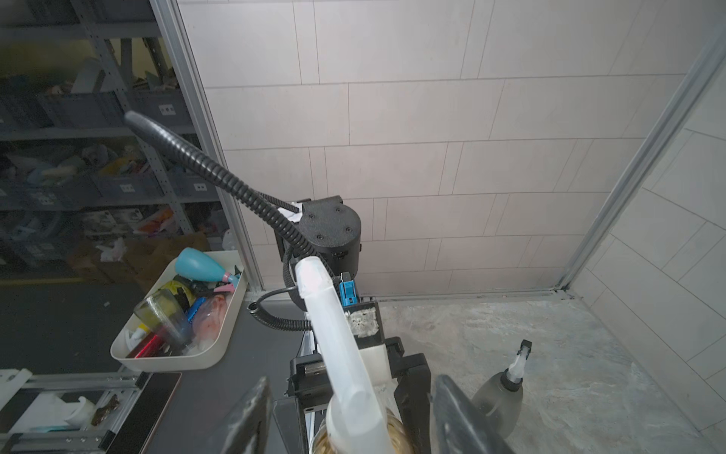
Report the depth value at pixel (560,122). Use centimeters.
58.1 centimeters
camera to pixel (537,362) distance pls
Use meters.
0.648 meters
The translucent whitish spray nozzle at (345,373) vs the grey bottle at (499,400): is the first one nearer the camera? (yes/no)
yes
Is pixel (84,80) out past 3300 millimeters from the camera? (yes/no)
no
